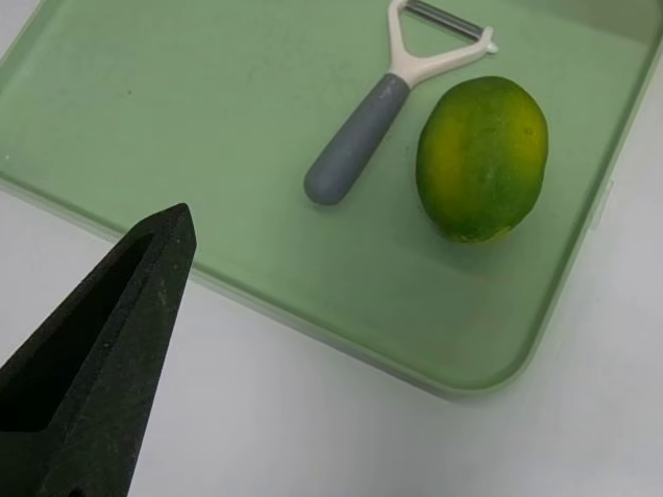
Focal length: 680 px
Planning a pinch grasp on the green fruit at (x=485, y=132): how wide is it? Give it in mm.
Approx. 61 mm.

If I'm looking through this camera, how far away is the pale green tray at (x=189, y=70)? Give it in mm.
Approx. 424 mm.

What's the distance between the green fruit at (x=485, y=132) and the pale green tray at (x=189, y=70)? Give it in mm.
Approx. 213 mm.

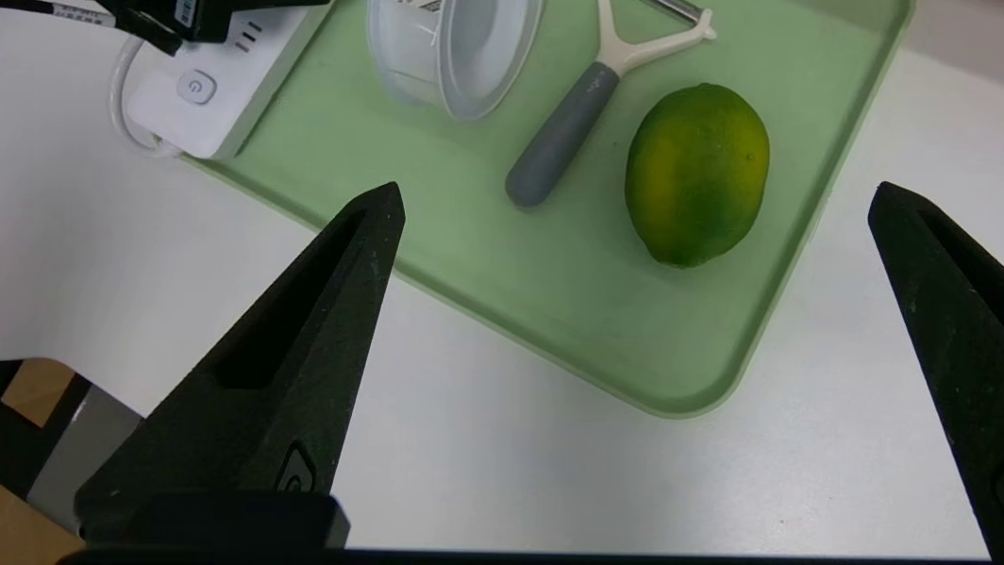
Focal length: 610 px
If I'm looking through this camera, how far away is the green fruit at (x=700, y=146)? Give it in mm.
Approx. 258 mm.

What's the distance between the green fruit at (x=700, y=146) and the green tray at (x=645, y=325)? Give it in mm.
Approx. 102 mm.

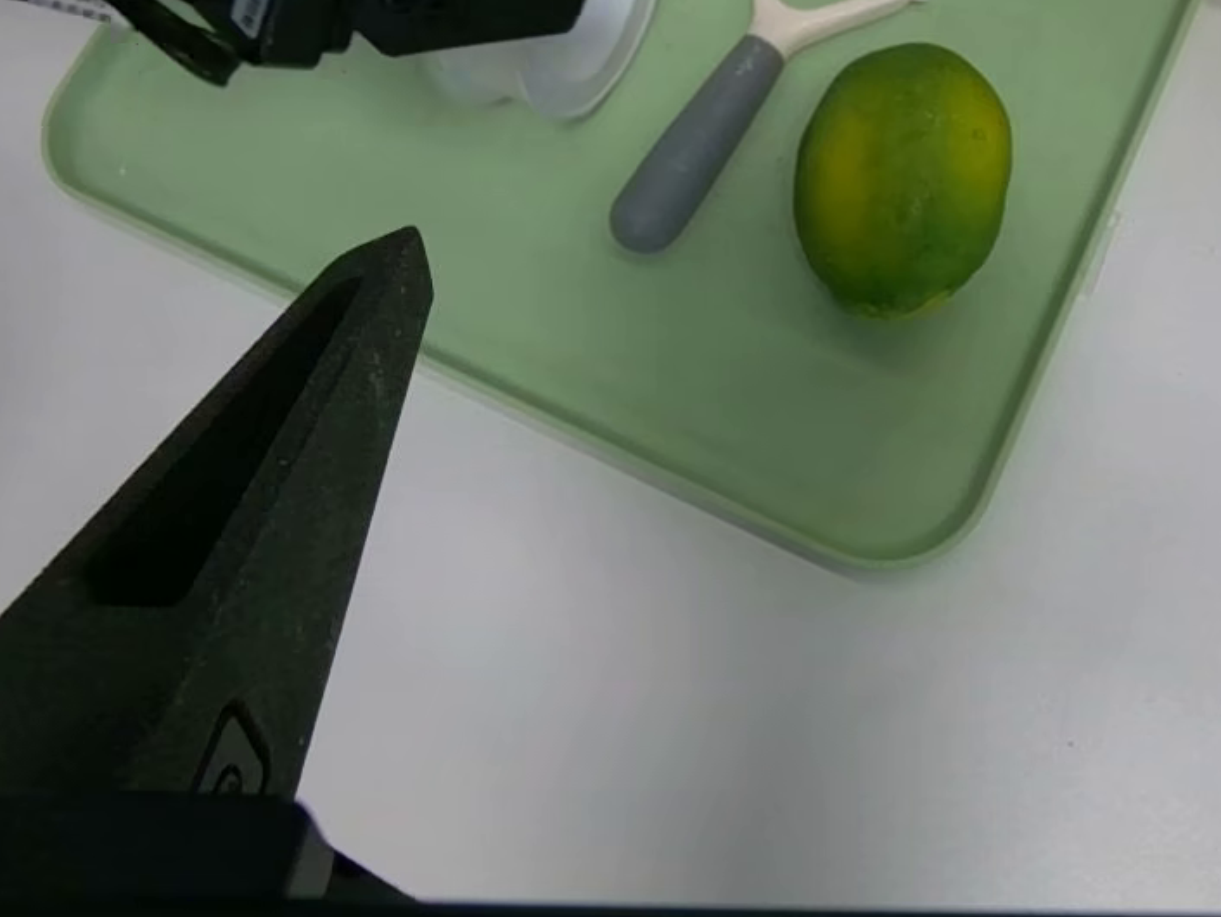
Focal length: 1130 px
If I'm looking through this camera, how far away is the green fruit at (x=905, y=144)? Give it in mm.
Approx. 313 mm.

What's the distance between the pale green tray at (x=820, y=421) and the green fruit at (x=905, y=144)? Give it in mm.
Approx. 95 mm.

